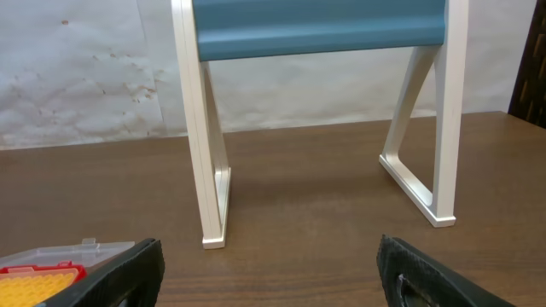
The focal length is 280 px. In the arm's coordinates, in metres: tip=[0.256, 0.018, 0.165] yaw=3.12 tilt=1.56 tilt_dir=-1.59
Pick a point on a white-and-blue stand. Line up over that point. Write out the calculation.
White-and-blue stand: at (316, 20)
Going straight down, the gripper lands: below the image
Offset right in the image: about 0.045 m
Offset up in the image: about 0.251 m
Image right, in the arm's axes = (cos(yaw), sin(yaw)) = (cos(3.12), sin(3.12)) = (-1.000, 0.022)
Image up, in the arm's axes = (-sin(yaw), cos(yaw)) = (-0.022, -1.000)
Move = offset right * image right + offset up * image up = 0.045 * (-1.000, 0.022) + 0.251 * (-0.022, -1.000) = (-0.051, -0.250) m
New position = tip + move = (0.256, 0.018) + (-0.051, -0.250) = (0.205, -0.232) m
Distance to move = sqrt((-0.051)^2 + (-0.250)^2) = 0.255 m
Already lined up (within 0.02 m)? 0.255 >= 0.02, so no
